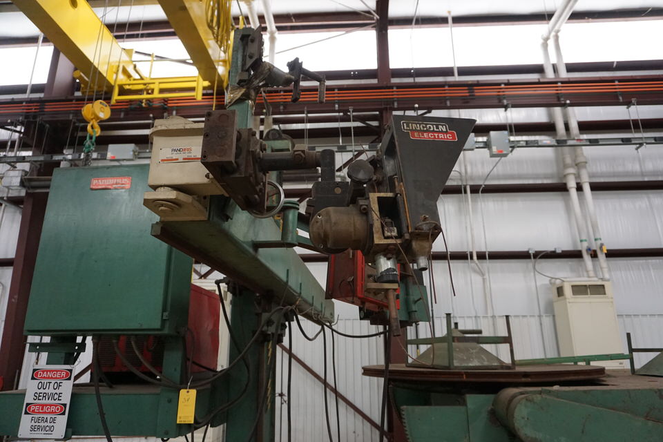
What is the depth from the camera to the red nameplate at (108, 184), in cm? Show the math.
Opposite edges: (90, 183), (131, 183)
True span across the line of sight ≈ 23.0 cm
Span in pixels = 131 - 90 = 41 px
Focal length ≈ 440 px
Distance from the camera = focal length × true span / span in pixels = 440 × 23.0 / 41 = 246.8 cm
